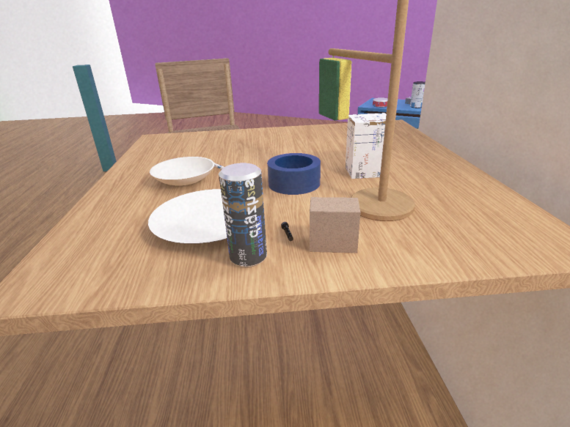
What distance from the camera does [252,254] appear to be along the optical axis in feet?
1.556

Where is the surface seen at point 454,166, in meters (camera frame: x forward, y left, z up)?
(0.786, -0.371, 0.103)

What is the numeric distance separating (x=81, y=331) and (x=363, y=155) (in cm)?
128.4

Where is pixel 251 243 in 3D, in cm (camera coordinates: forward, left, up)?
(46.6, 4.3, -3.9)

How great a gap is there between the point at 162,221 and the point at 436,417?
976mm

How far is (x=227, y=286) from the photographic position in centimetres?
45.4

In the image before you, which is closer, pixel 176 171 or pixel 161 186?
pixel 161 186

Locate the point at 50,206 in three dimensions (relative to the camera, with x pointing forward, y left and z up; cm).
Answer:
(237.0, 156.5, 4.9)

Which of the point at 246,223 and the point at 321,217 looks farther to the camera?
the point at 321,217

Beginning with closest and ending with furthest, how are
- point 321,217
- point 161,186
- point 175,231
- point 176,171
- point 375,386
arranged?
point 321,217, point 175,231, point 161,186, point 176,171, point 375,386

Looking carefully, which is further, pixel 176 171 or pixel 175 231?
pixel 176 171

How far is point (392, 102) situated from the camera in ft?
1.768

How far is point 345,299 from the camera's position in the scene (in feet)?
1.468

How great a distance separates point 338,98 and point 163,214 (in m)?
0.366

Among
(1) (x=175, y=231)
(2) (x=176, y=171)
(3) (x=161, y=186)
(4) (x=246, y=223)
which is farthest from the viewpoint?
(2) (x=176, y=171)

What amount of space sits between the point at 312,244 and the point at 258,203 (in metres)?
0.109

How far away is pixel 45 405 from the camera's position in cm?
110.6

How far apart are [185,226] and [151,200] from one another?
14.8 centimetres

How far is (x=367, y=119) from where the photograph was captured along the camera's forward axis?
704 mm

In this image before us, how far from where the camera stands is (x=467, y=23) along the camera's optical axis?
88.3 centimetres

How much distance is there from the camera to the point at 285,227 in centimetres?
55.9

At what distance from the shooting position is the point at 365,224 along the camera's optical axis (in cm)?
57.8

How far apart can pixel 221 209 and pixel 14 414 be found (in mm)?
1049
